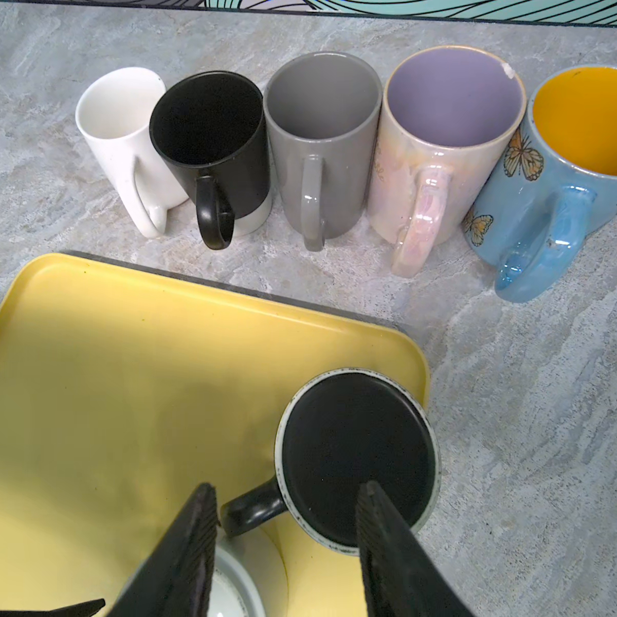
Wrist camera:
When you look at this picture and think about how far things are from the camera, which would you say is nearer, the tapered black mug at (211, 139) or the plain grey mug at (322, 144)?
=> Closer: the plain grey mug
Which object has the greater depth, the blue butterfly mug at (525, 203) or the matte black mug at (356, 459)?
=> I think the blue butterfly mug.
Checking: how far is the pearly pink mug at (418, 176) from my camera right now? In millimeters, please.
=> It's 222 millimeters away.
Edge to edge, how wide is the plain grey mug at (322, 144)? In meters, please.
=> I'd put it at 0.075 meters.
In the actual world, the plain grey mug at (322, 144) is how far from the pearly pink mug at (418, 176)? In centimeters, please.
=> approx 6.4 centimeters
